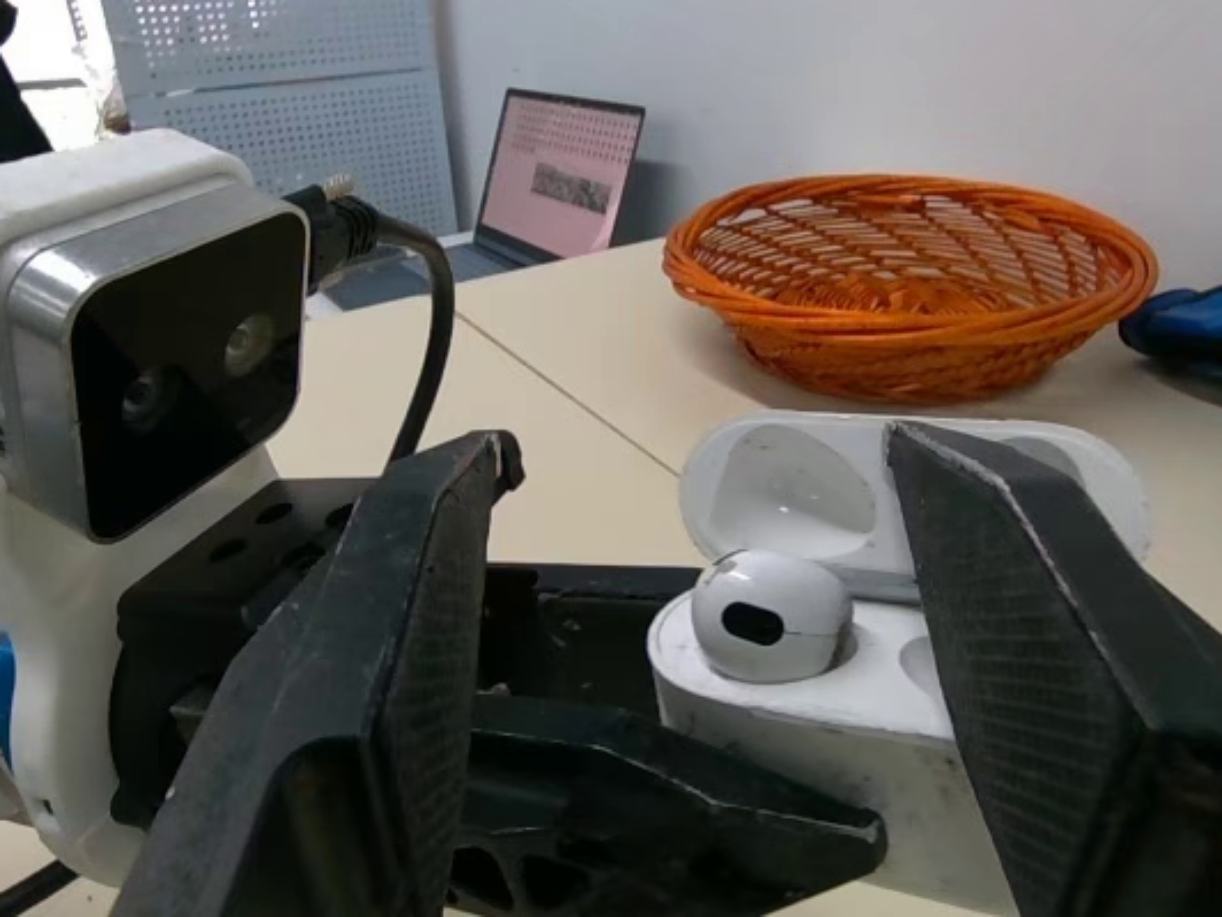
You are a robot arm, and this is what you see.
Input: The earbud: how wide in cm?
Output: 1.8 centimetres
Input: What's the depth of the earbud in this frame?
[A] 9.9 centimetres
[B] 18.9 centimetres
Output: [A]
